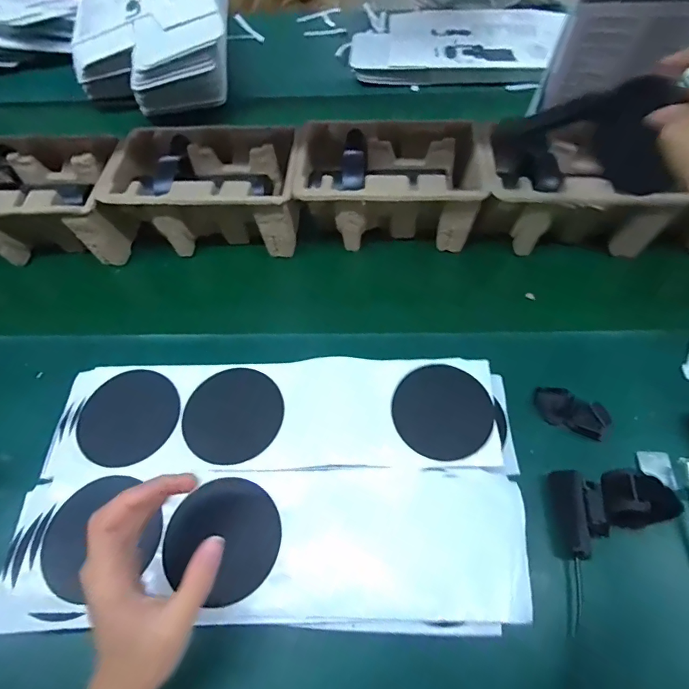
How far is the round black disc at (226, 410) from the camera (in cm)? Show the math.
Edge pixels: (182, 416), (283, 416)
Actual span ≈ 9.6 cm
Apparent span = 283 − 182 = 101 px
Focal length ≈ 430 px
Depth = focal length × actual span ÷ apparent span = 430 × 9.6 ÷ 101 = 40.9 cm
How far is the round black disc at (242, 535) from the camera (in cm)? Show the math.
Edge pixels: (219, 478), (219, 608)
Actual span ≈ 10.5 cm
Apparent span = 608 − 478 = 130 px
Depth = focal length × actual span ÷ apparent span = 430 × 10.5 ÷ 130 = 34.7 cm
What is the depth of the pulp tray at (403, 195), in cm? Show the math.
Edge pixels: (292, 184), (489, 184)
Actual span ≈ 26.4 cm
Apparent span = 489 − 292 = 197 px
Depth = focal length × actual span ÷ apparent span = 430 × 26.4 ÷ 197 = 57.6 cm
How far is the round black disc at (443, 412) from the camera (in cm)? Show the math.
Edge pixels: (391, 413), (495, 413)
Actual span ≈ 10.0 cm
Apparent span = 495 − 391 = 104 px
Depth = focal length × actual span ÷ apparent span = 430 × 10.0 ÷ 104 = 41.3 cm
